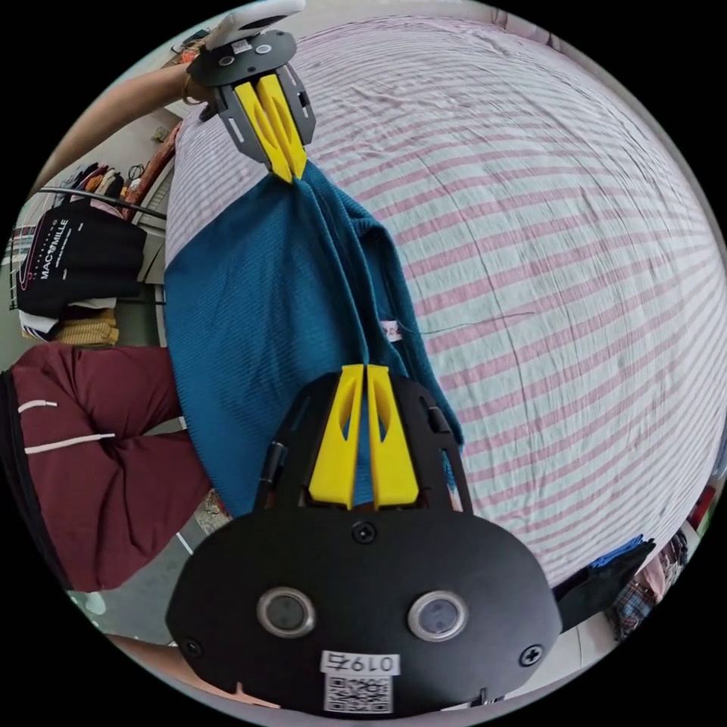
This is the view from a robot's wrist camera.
<question>Give the depth of the spot at pixel column 323, row 338 relative to the camera. (in centimetres) Round it.</question>
<answer>22</answer>
<question>Estimate how far from the lens the spot at pixel column 294, row 361 is. (in centimetres) Round it.</question>
<answer>23</answer>
<question>What's the distance from my viewpoint to the spot at pixel column 221, row 269 in centimetres? Round it.</question>
<answer>25</answer>
<question>what depth is the spot at pixel column 507, row 363 at
(in centimetres) Round it.</question>
<answer>19</answer>
<question>How far from the camera would you say the spot at pixel column 498, row 385 is in centimetres? Round it.</question>
<answer>20</answer>
<question>Tell me the distance between the camera and the spot at pixel column 206, row 241. (in centimetres) Round it.</question>
<answer>25</answer>
<question>The spot at pixel column 395, row 261 is how far from the camera in centimetres? Round it.</question>
<answer>20</answer>
